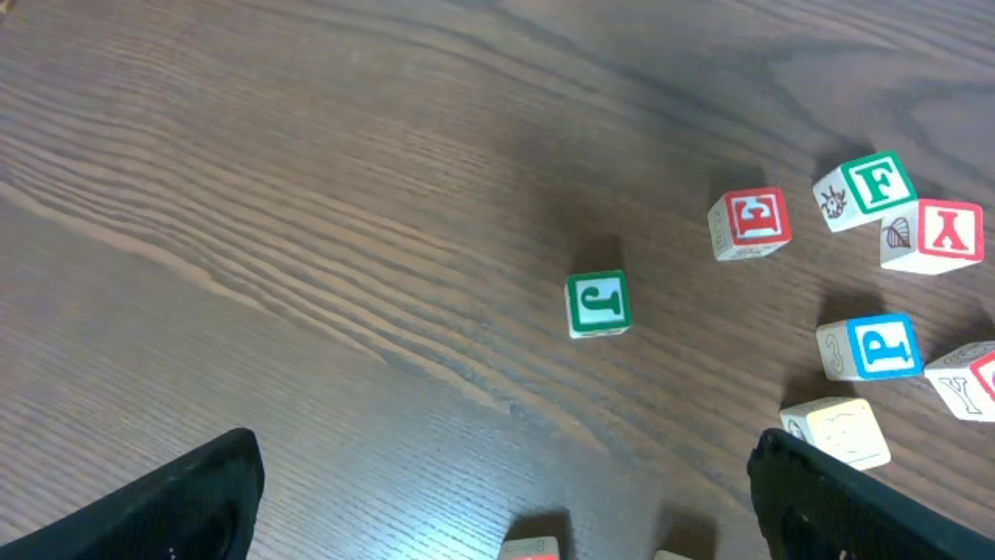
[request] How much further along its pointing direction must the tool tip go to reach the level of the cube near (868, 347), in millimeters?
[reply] 134
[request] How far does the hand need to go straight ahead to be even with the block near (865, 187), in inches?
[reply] 7.3
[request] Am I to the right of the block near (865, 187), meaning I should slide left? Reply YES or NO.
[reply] NO
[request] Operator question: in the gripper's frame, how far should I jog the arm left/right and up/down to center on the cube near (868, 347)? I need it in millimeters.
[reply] right 179 and down 64
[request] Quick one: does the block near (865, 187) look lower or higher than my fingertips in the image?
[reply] higher
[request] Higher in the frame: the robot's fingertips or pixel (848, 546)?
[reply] the robot's fingertips
